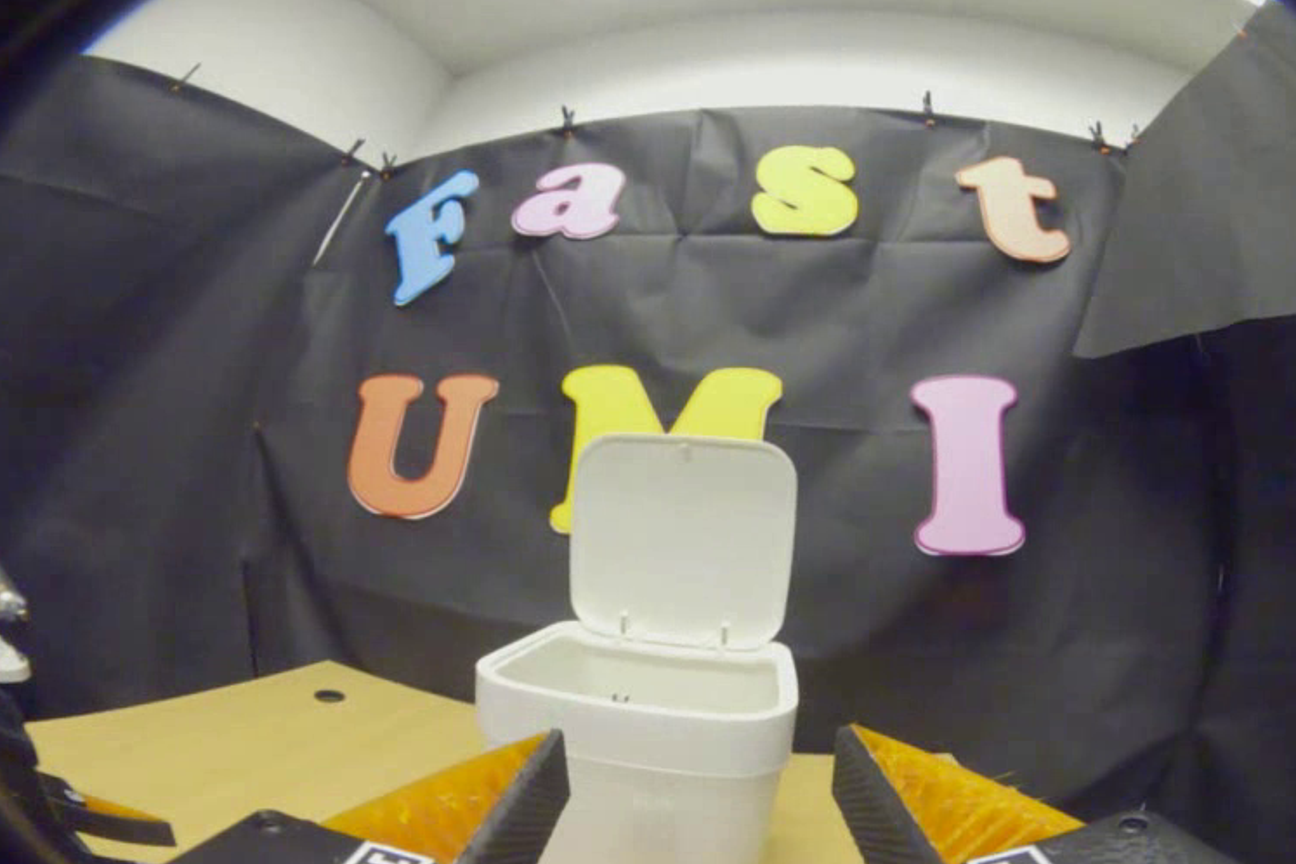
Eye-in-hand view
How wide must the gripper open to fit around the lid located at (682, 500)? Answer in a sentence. I'd estimate 19.3 cm.
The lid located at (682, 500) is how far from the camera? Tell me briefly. Maybe 46.8 cm.
